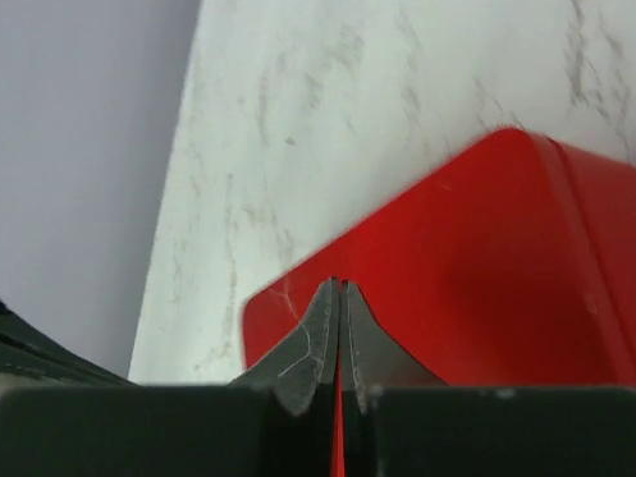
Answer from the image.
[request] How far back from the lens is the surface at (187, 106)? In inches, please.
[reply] 23.5 inches
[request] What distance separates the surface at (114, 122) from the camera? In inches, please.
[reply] 25.3 inches
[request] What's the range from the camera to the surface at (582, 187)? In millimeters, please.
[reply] 136 millimeters
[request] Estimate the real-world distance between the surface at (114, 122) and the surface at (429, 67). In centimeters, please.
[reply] 49.7 centimeters
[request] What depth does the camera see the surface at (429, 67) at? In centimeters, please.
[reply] 26.6 centimeters
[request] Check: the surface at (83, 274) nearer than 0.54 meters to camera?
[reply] no
